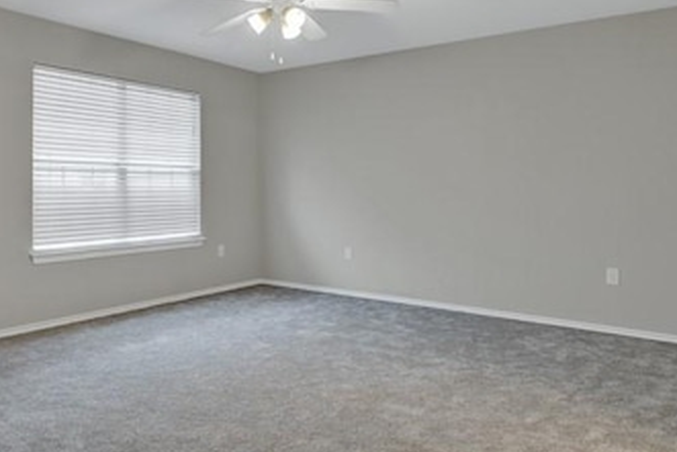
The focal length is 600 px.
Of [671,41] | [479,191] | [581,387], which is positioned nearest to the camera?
[581,387]

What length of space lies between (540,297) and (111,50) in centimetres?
426

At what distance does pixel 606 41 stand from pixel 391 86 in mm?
1863

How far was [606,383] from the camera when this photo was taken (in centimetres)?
375

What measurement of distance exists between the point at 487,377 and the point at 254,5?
2.92 meters

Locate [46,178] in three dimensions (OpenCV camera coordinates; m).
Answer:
(-2.38, -0.38, 4.64)

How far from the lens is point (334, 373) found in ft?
12.3

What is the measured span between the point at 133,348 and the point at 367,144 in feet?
10.1

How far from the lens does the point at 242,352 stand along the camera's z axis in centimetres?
411

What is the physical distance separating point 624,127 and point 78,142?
4397mm

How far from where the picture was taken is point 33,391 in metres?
3.25

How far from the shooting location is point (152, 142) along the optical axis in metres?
5.55

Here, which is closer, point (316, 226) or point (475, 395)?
point (475, 395)

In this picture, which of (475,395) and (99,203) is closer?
(475,395)

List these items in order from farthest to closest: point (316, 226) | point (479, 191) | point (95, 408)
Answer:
point (316, 226) > point (479, 191) > point (95, 408)

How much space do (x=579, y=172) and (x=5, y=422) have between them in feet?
14.4

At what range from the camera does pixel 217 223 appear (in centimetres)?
633

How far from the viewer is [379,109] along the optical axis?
595 cm

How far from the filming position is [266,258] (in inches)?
271

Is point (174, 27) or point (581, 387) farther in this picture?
point (174, 27)

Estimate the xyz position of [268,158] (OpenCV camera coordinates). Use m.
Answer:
(-0.81, -0.77, 6.72)

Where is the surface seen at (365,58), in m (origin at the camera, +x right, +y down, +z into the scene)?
(0.25, -1.69, 5.98)

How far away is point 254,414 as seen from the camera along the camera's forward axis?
3057mm
